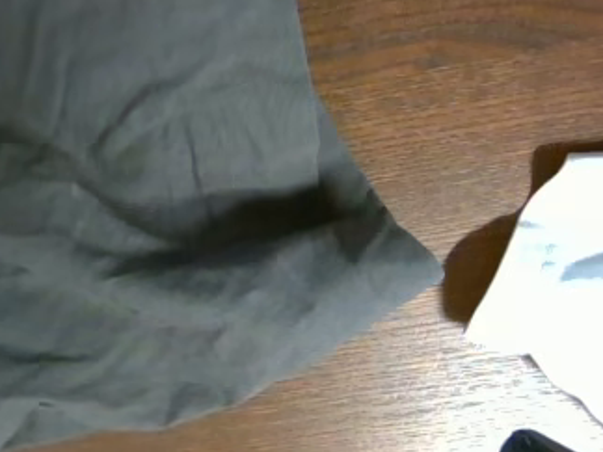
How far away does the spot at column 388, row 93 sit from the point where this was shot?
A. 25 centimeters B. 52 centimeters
A
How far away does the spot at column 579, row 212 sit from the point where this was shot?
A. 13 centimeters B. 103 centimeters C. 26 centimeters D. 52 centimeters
C
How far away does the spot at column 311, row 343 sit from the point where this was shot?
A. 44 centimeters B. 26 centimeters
B
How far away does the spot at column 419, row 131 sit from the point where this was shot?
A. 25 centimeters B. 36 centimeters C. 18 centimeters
A
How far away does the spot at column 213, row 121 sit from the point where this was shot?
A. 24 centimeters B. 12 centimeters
A
